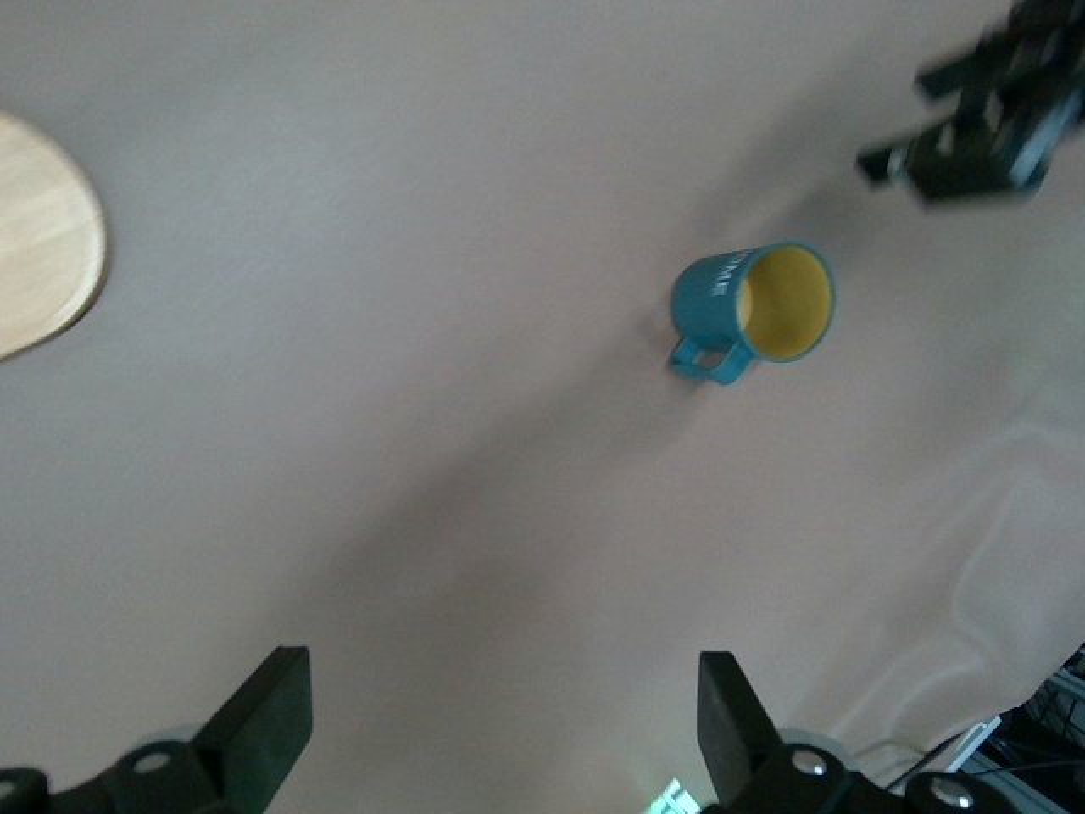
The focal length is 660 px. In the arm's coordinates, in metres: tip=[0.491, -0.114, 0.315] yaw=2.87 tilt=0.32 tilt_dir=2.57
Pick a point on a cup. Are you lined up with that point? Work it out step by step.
Cup: at (755, 304)
Where the gripper would land: (396, 427)
Offset right in the image ≈ 0.276 m
Offset up in the image ≈ 0.081 m
Image right, in the arm's axes = (cos(yaw), sin(yaw)) = (cos(2.87), sin(2.87)) = (-0.963, 0.268)
Image up, in the arm's axes = (-sin(yaw), cos(yaw)) = (-0.268, -0.963)
Move = offset right * image right + offset up * image up = 0.276 * (-0.963, 0.268) + 0.081 * (-0.268, -0.963) = (-0.287, -0.004) m
Target = tip + move = (0.491, -0.114) + (-0.287, -0.004) = (0.204, -0.118) m
Distance to move = sqrt((-0.287)^2 + (-0.004)^2) = 0.287 m
Lined up (within 0.02 m)? 0.287 >= 0.02, so no
